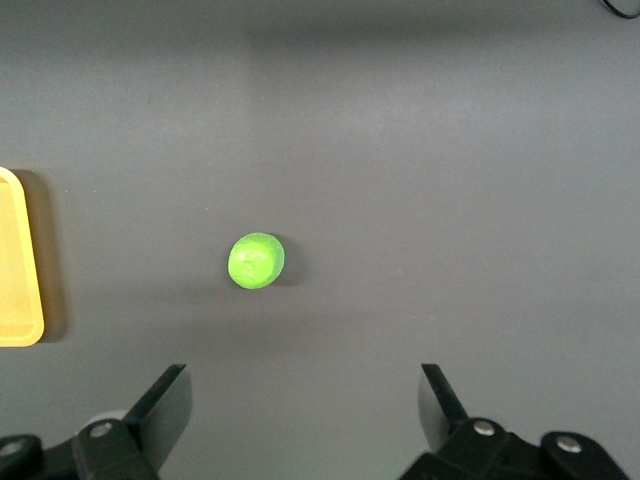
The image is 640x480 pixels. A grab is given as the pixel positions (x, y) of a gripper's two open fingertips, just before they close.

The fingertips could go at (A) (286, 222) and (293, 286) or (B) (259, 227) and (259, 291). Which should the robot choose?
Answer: B

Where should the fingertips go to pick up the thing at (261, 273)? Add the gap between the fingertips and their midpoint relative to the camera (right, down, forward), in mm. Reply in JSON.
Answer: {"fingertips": [[231, 238], [282, 280]], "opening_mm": 90, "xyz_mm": [-89, 24, 526]}

